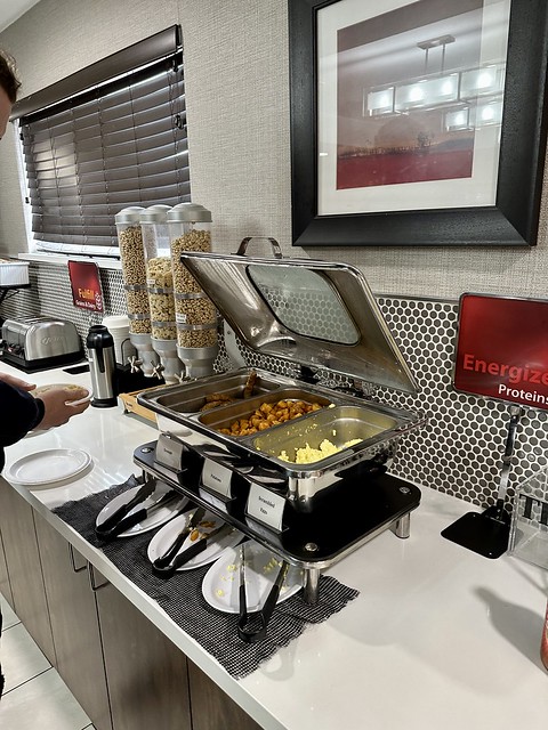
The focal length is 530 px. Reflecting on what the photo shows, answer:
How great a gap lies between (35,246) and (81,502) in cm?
235

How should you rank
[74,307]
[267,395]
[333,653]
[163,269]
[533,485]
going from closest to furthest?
[333,653] → [533,485] → [267,395] → [163,269] → [74,307]

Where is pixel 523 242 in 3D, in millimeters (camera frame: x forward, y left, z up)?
(974, -460, 227)

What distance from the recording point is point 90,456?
149 cm

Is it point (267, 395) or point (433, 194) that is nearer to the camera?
point (433, 194)

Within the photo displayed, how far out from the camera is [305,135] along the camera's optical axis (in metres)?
1.31

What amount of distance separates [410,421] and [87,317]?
2061mm

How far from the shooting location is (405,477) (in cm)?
131

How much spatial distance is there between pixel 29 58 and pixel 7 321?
1.29m

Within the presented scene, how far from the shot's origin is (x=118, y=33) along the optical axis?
1.99 m

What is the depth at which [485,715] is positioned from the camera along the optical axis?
0.68 m

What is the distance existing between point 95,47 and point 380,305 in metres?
1.72

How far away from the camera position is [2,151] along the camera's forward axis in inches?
124

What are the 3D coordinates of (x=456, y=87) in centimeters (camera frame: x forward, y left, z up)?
(102, -35, 54)

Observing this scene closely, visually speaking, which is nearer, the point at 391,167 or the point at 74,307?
the point at 391,167

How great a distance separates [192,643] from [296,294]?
0.76m

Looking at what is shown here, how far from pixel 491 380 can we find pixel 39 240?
9.32 ft

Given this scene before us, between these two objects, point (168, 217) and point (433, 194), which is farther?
point (168, 217)

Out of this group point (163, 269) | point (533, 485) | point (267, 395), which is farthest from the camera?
point (163, 269)

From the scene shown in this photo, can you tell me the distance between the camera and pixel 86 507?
1219 mm

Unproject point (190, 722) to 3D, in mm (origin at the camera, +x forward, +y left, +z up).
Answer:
(926, 147, -628)

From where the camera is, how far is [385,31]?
1.11m

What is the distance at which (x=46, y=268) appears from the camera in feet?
9.70
